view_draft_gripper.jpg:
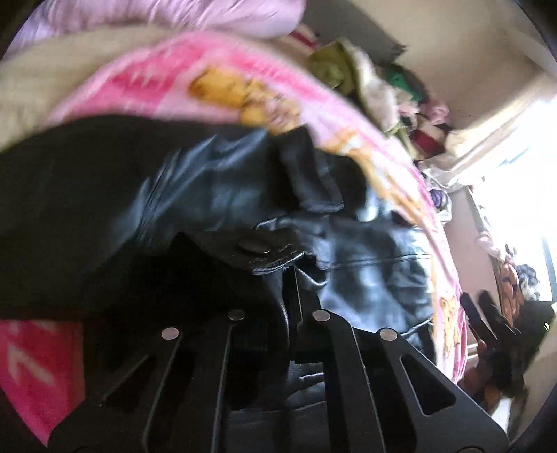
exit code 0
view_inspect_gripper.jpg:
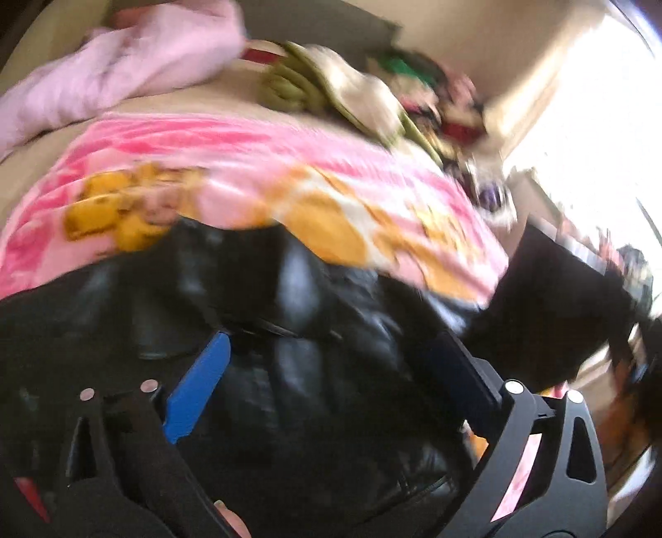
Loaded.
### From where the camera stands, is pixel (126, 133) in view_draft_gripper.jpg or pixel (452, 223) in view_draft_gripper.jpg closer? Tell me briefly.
Pixel (126, 133) in view_draft_gripper.jpg.

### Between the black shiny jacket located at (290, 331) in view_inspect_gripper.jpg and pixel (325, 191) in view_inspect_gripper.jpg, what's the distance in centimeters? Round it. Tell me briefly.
Just about 26 centimetres.

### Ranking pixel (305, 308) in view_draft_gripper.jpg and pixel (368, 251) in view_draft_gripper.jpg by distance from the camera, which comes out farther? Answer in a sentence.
That would be pixel (368, 251) in view_draft_gripper.jpg.

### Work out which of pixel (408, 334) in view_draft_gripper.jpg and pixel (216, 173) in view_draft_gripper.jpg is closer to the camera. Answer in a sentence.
I'd say pixel (216, 173) in view_draft_gripper.jpg.

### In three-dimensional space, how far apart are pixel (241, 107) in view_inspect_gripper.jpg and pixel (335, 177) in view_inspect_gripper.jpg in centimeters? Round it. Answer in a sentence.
That's roughly 38 centimetres.

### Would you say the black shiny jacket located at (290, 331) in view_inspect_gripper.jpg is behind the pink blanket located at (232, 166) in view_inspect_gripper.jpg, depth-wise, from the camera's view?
No.

